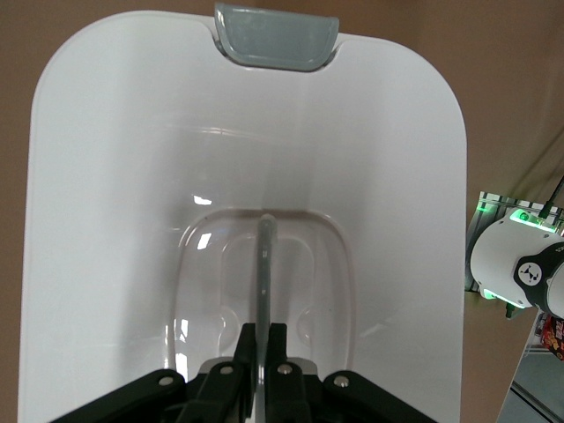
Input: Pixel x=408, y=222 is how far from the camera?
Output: 7.9 inches
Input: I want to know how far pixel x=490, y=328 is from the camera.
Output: 24.9 inches
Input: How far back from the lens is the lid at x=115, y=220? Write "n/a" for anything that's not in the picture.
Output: 7.1 inches
